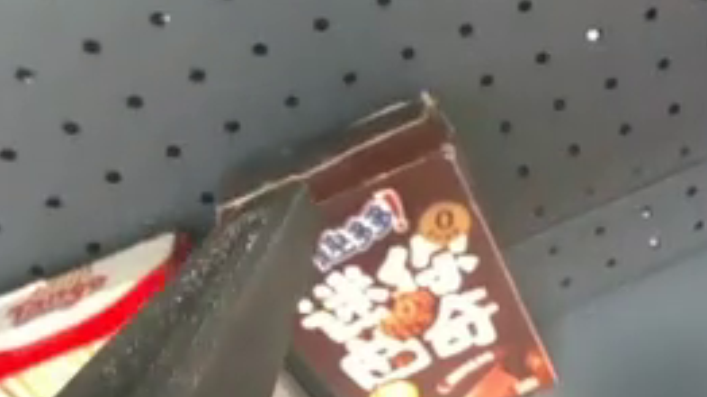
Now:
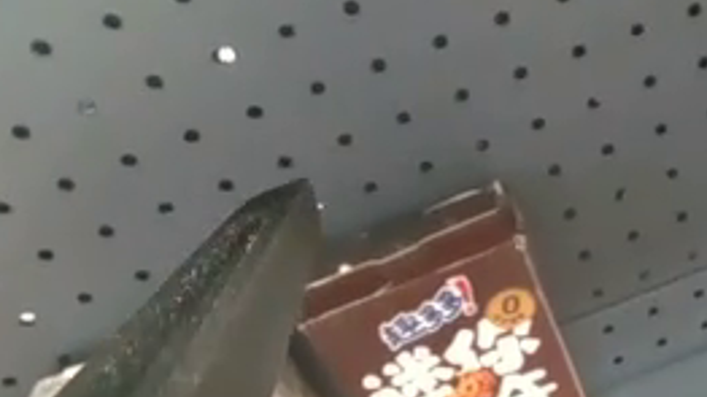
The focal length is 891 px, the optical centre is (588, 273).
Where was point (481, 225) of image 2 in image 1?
[408, 134]
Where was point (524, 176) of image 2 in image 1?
[455, 87]
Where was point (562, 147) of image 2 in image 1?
[494, 54]
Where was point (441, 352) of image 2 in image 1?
[373, 272]
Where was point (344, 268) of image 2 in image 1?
[265, 186]
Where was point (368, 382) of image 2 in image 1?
[299, 306]
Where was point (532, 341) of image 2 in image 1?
[470, 259]
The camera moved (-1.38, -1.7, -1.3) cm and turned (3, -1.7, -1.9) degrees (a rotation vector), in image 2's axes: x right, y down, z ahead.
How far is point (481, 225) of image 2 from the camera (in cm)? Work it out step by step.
Same point in image 1: (408, 134)
Lens distortion: small
Without the rotation = (408, 134) rotated by (-3, 1.7, 1.9) degrees = (440, 177)
Parallax in y = 177 − 225 = -48 px
Pixels from centre = 177 − 273 = -96 px
Depth = (focal length × move down − pixels from centre × move ahead) ÷ parallax = (891 × (-1.7) − (-96) × (-1.3)) ÷ (-48) = (-1514.7 − 124.8) ÷ (-48) = -1639.5 ÷ (-48) = 34.2 cm
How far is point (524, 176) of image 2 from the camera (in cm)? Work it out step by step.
Same point in image 1: (455, 87)
Lens distortion: small
Without the rotation = (455, 87) rotated by (-3, 1.7, 1.9) degrees = (488, 132)
Parallax in y = 132 − 176 = -44 px
Pixels from centre = 132 − 273 = -141 px
Depth = (focal length × move down − pixels from centre × move ahead) ÷ parallax = (891 × (-1.7) − (-141) × (-1.3)) ÷ (-44) = (-1514.7 − 183.3) ÷ (-44) = -1698 ÷ (-44) = 38.6 cm
